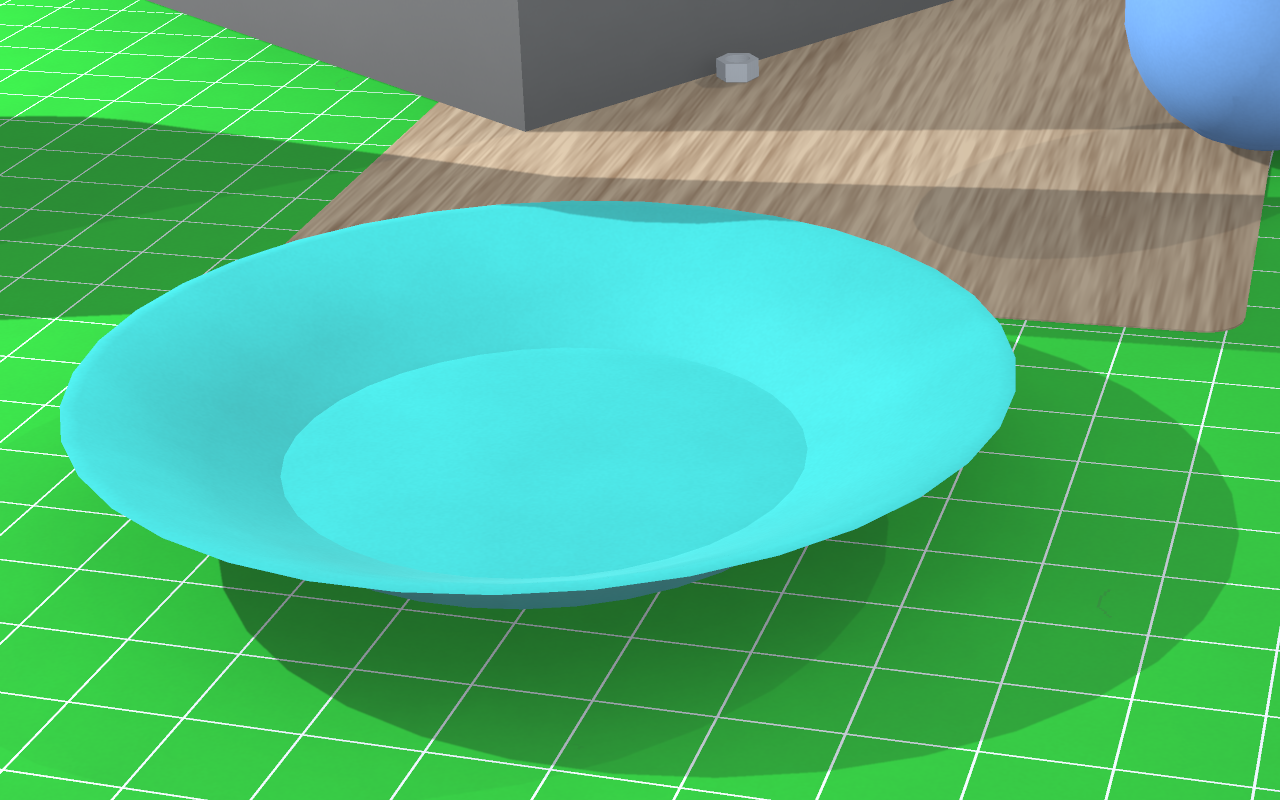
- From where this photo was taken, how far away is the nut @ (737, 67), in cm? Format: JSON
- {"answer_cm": 66.3}
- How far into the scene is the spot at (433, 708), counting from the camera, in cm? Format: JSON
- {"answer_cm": 38.9}
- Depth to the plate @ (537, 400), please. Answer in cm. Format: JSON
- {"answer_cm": 48.0}
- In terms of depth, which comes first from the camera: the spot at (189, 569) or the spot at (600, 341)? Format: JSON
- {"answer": "spot at (189, 569)"}
